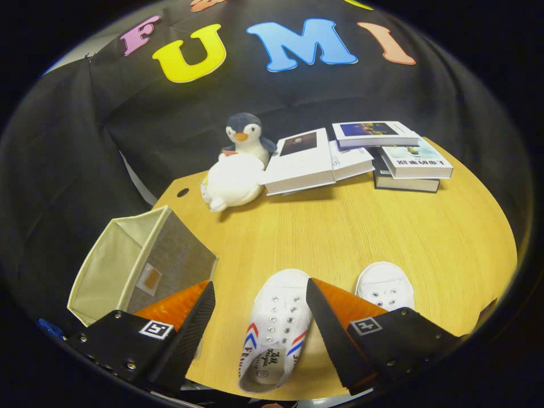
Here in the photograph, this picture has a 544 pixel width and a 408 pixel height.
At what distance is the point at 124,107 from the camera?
583 mm

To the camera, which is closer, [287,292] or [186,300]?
[186,300]

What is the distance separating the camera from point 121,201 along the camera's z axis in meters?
0.78

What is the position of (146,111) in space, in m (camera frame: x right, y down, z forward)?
(-0.581, -0.515, 0.626)

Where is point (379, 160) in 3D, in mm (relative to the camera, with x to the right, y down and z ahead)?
(275, -130, 407)

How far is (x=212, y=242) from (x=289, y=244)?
7.08 inches

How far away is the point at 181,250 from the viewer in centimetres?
25.9

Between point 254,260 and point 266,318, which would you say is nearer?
point 266,318

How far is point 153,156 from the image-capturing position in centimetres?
80.4

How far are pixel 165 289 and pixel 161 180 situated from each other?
2.971 feet

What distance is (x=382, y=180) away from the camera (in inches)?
14.81

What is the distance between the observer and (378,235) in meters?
0.30

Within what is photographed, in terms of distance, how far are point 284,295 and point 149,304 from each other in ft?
0.59

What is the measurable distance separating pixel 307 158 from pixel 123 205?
98.1 centimetres

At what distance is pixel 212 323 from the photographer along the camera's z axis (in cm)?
24.2

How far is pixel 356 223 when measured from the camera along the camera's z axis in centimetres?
33.8
